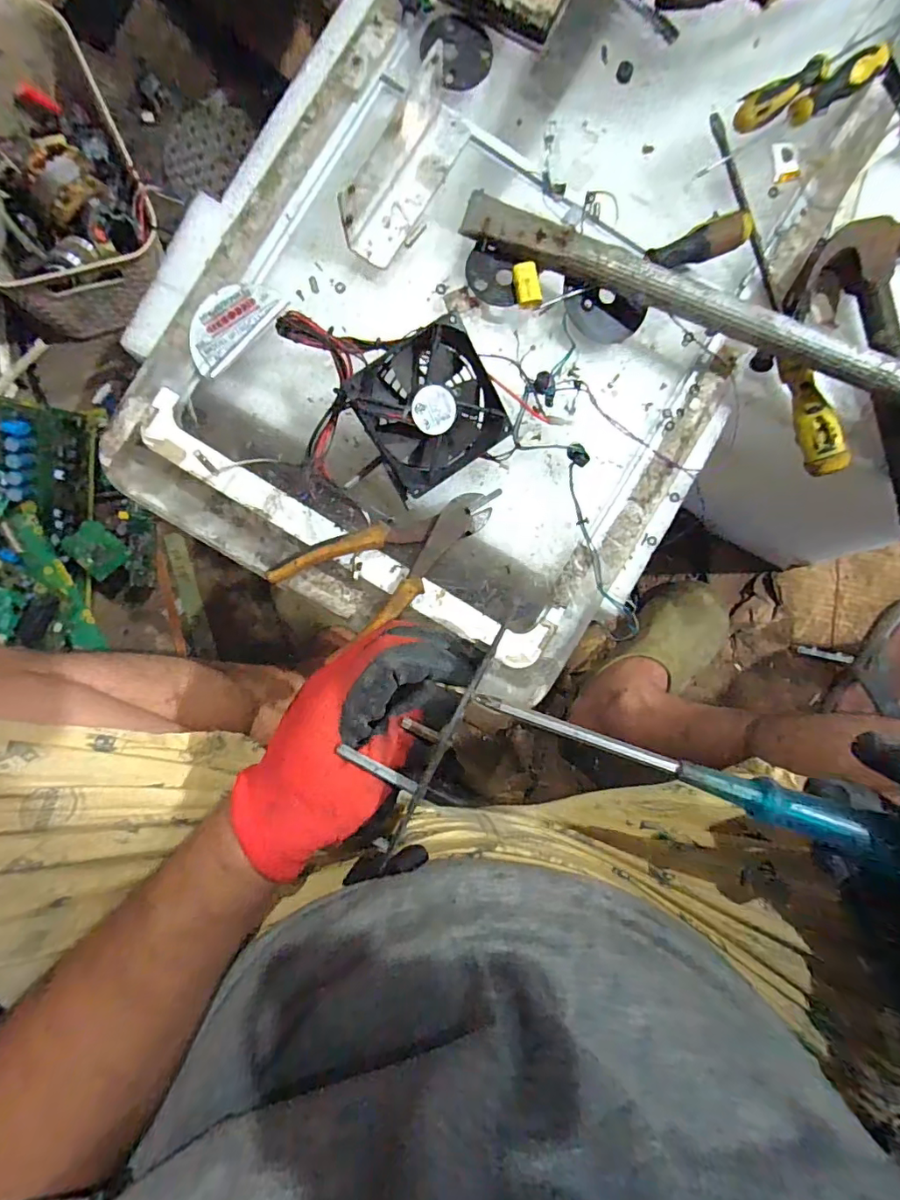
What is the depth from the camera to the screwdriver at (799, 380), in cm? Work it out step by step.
Edge pixels: (712, 113), (833, 475)
Actual size across the line of sight ≈ 30.4 cm
Apparent size = √((833 - 712)² + (475 - 113)²) = 382 px
Focal length ≈ 500 px
Distance from the camera = focal length × actual size / apparent size = 500 × 30.4 / 382 = 39.8 cm
